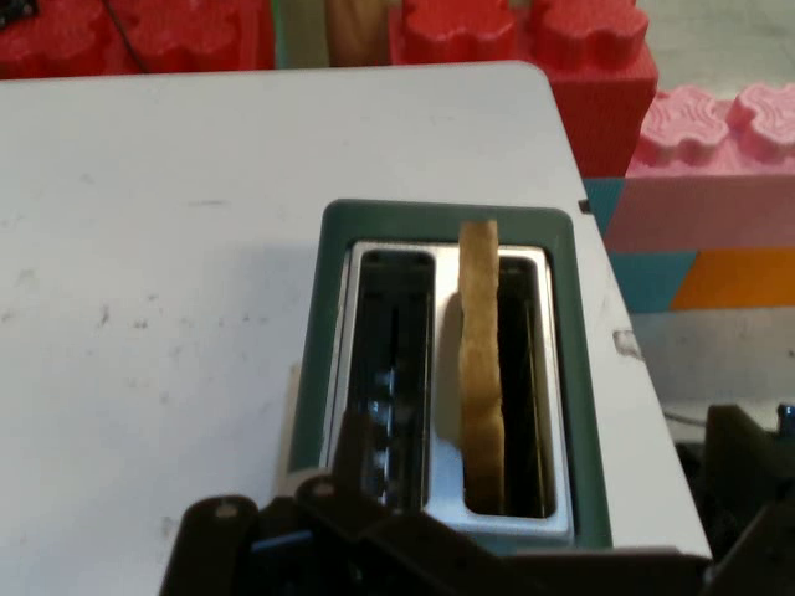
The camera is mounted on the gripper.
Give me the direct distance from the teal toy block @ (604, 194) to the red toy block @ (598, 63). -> 0.195 m.
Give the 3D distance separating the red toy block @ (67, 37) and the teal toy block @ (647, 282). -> 0.871 m.
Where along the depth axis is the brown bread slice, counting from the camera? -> 0.288 m.
